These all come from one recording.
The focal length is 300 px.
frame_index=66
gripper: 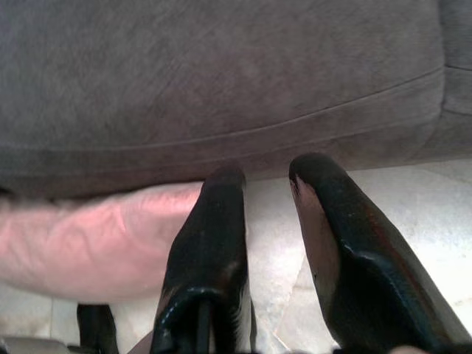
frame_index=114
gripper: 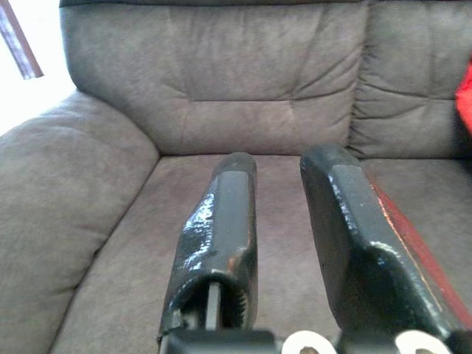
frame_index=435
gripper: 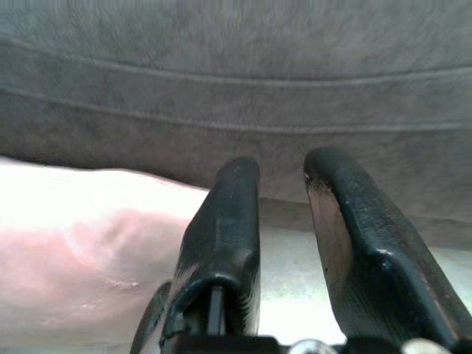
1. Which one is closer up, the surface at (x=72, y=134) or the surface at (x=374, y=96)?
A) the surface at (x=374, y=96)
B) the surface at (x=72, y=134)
A
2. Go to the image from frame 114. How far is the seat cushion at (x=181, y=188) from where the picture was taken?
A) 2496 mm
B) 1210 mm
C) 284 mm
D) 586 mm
D
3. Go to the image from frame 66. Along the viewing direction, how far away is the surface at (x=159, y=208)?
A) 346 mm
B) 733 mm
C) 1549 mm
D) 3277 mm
A
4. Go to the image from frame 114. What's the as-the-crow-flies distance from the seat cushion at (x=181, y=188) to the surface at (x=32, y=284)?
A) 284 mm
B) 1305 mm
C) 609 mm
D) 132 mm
A
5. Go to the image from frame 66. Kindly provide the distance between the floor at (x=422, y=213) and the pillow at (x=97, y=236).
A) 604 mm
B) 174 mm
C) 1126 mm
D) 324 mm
A
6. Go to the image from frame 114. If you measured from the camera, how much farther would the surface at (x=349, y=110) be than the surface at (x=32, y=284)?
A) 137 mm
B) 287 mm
B
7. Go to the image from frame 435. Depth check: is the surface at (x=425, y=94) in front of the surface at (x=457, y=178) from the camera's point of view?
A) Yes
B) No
A
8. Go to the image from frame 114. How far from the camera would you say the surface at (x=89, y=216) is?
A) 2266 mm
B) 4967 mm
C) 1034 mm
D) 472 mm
D
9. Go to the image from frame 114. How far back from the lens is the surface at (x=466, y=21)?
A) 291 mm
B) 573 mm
B
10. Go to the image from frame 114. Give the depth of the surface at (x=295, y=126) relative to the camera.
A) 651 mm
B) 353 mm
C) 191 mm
A
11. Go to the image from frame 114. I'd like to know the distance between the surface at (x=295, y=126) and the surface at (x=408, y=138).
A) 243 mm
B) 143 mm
A
